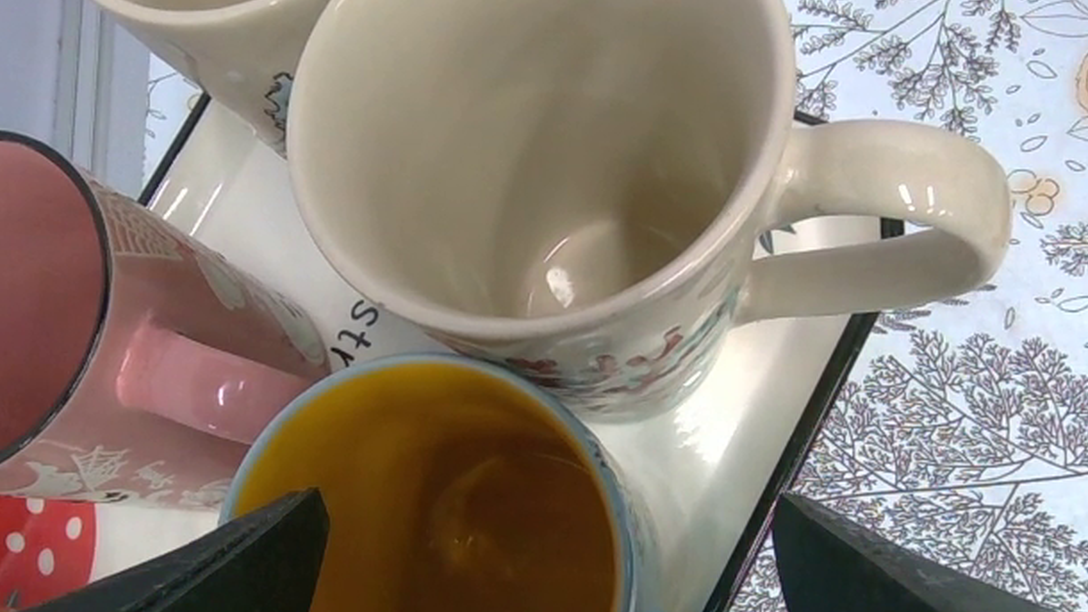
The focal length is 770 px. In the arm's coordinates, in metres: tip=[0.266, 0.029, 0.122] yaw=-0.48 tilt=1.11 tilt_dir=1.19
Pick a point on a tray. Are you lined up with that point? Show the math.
Tray: pixel (712, 455)
Where the gripper would land if lowered straight down: (607, 543)
Error right in the picture ≈ 0.034 m
Error up in the picture ≈ 0.029 m
Picture right, in the arm's axes = (cos(yaw), sin(yaw)) = (cos(-0.48), sin(-0.48)) = (0.887, -0.462)
Picture up, in the arm's axes = (-sin(yaw), cos(yaw)) = (0.462, 0.887)
Move = error right × picture right + error up × picture up = 0.034 × (0.887, -0.462) + 0.029 × (0.462, 0.887) = (0.044, 0.010) m
Goal = tip + move = (0.266, 0.029) + (0.044, 0.010) = (0.310, 0.039) m
Distance to move = √(0.044² + 0.010²) = 0.045 m
Lined up (within 0.02 m)? 0.045 ≥ 0.02, so no
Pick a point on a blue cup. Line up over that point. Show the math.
Blue cup: pixel (418, 434)
Where the gripper would land if lowered straight down: (607, 543)
Error right in the picture ≈ -0.042 m
Error up in the picture ≈ 0.025 m
Picture right, in the arm's axes = (cos(yaw), sin(yaw)) = (cos(-0.48), sin(-0.48)) = (0.887, -0.462)
Picture up, in the arm's axes = (-sin(yaw), cos(yaw)) = (0.462, 0.887)
Move = error right × picture right + error up × picture up = -0.042 × (0.887, -0.462) + 0.025 × (0.462, 0.887) = (-0.026, 0.042) m
Goal = tip + move = (0.266, 0.029) + (-0.026, 0.042) = (0.240, 0.071) m
Distance to move = √((-0.026)² + 0.042²) = 0.049 m
Lined up already (within 0.02 m)? 0.049 ≥ 0.02, so no
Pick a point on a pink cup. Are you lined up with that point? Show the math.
Pink cup: pixel (45, 354)
Where the gripper would land if lowered straight down: (607, 543)
Error right in the picture ≈ -0.156 m
Error up in the picture ≈ 0.052 m
Picture right, in the arm's axes = (cos(yaw), sin(yaw)) = (cos(-0.48), sin(-0.48)) = (0.887, -0.462)
Picture up, in the arm's axes = (-sin(yaw), cos(yaw)) = (0.462, 0.887)
Move = error right × picture right + error up × picture up = -0.156 × (0.887, -0.462) + 0.052 × (0.462, 0.887) = (-0.114, 0.118) m
Goal = tip + move = (0.266, 0.029) + (-0.114, 0.118) = (0.152, 0.147) m
Distance to move = √((-0.114)² + 0.118²) = 0.164 m
Lined up (within 0.02 m)? 0.164 ≥ 0.02, so no
